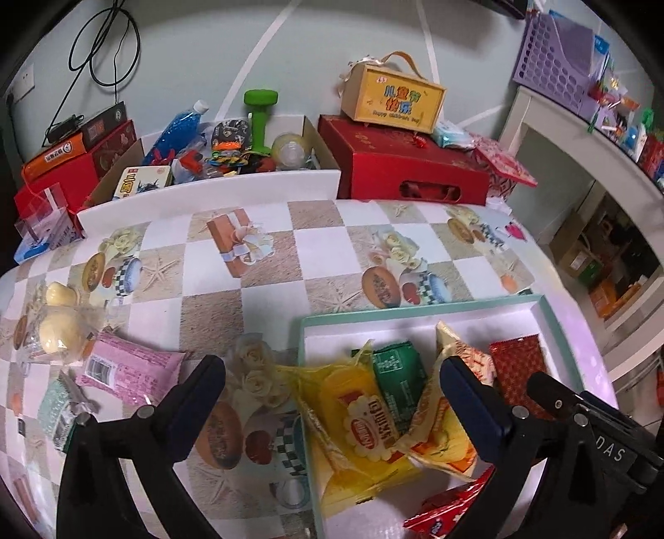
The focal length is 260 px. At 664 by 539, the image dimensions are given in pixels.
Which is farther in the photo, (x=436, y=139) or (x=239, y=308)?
(x=436, y=139)

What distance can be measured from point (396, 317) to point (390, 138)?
402 mm

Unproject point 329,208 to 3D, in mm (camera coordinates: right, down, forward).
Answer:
(-1, -97, 312)

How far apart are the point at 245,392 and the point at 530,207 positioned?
141.1cm

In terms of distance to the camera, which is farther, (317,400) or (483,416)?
(317,400)

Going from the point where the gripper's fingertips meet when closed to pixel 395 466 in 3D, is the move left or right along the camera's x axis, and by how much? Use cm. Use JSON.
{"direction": "right", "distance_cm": 3.7}

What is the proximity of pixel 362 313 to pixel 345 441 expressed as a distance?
0.102 metres

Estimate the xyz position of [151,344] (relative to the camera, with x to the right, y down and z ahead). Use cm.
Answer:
(-16.0, 5.3, 18.3)

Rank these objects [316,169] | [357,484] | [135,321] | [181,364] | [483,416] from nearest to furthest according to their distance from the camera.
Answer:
[483,416] → [357,484] → [181,364] → [135,321] → [316,169]

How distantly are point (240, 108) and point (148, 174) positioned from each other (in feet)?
0.855

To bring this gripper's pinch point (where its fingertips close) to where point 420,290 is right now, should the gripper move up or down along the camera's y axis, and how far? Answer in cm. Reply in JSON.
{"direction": "up", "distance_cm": 2.9}

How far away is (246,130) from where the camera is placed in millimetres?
434

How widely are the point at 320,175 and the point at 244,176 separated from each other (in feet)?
0.327

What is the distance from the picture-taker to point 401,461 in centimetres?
12.0

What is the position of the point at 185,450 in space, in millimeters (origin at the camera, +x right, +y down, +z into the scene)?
(-49, 55, 62)

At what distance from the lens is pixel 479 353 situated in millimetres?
143

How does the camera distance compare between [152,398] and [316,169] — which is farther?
[316,169]

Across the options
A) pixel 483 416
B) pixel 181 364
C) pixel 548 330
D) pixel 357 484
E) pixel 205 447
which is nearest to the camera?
pixel 483 416

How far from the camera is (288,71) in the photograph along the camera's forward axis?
0.403 metres

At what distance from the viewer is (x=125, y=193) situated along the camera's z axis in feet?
1.007

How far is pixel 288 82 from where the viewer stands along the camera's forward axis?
1.389 ft

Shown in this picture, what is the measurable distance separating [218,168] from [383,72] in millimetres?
368

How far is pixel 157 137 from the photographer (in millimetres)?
418

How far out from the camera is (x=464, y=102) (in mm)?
512

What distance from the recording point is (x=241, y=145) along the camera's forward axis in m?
0.435

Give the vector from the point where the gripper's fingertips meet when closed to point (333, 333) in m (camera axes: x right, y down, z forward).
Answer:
(0.002, 0.005, 0.078)

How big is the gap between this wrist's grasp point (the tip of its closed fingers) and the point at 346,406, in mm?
36
